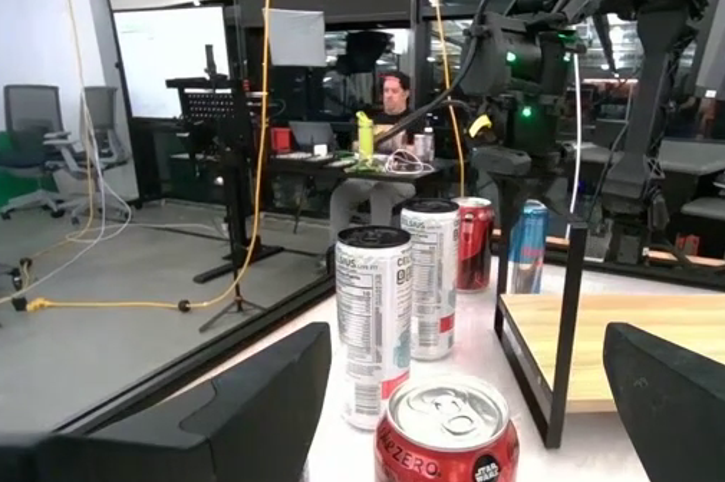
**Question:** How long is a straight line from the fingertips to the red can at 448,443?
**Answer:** Around 11.6 centimeters

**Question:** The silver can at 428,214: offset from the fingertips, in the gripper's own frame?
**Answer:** 0.5 centimeters left / 5.2 centimeters down / 32.2 centimeters forward

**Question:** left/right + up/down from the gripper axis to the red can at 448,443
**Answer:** 0.2 centimeters right / 9.3 centimeters down

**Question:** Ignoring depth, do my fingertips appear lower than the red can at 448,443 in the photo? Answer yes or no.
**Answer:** No

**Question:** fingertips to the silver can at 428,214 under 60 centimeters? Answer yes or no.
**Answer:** Yes

